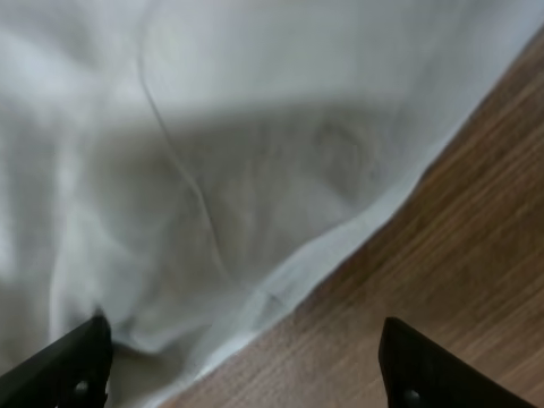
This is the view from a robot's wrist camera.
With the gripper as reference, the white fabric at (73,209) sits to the left.
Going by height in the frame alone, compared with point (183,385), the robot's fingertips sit higher.
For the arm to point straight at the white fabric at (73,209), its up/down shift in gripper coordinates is 3.2 centimeters up.
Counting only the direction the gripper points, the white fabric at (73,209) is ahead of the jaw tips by 0.8 centimeters.
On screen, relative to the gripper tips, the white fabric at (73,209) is higher.
